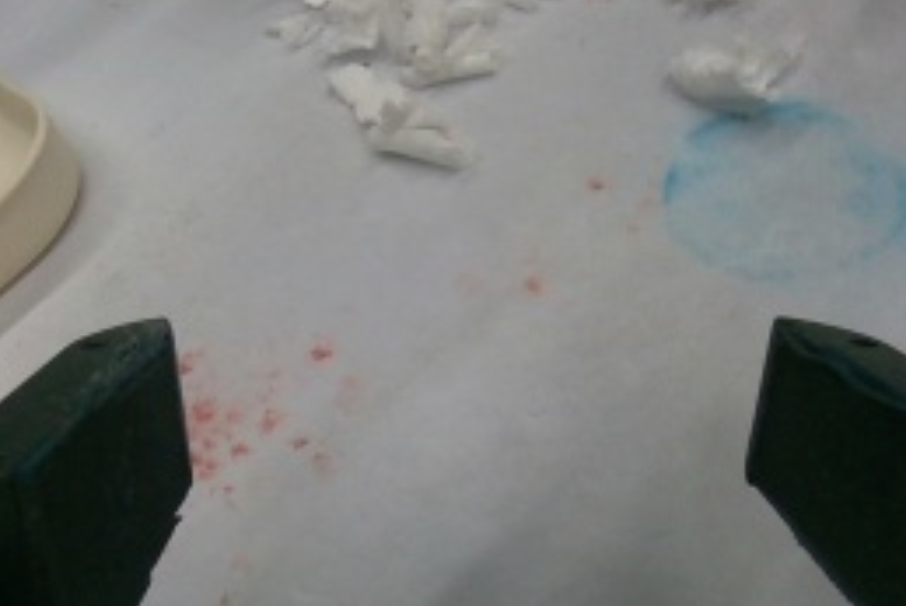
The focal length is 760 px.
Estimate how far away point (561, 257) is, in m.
0.156
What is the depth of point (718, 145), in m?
0.161
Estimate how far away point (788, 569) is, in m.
0.114
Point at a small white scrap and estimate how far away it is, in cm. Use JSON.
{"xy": [725, 78], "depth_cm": 17.0}
